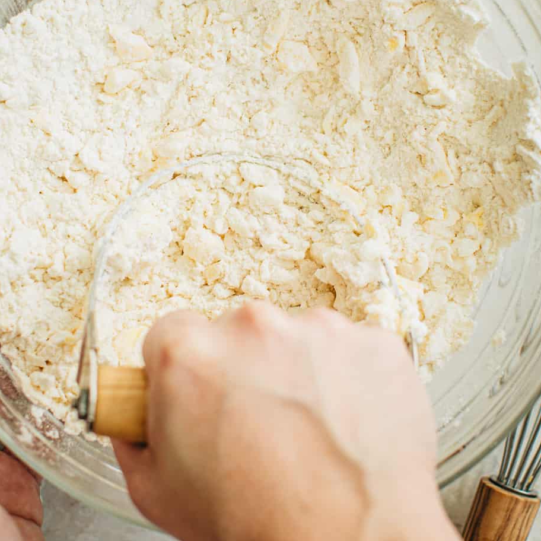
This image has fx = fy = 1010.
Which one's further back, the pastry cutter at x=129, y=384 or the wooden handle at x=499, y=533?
wooden handle
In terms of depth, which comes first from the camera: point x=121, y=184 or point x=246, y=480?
point x=246, y=480
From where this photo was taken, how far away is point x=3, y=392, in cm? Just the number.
41.5
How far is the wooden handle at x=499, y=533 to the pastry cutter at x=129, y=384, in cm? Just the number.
21.8
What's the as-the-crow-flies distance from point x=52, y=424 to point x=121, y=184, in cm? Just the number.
10.3
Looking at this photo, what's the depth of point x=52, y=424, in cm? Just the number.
41.7
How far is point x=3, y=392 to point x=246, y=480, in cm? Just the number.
15.5
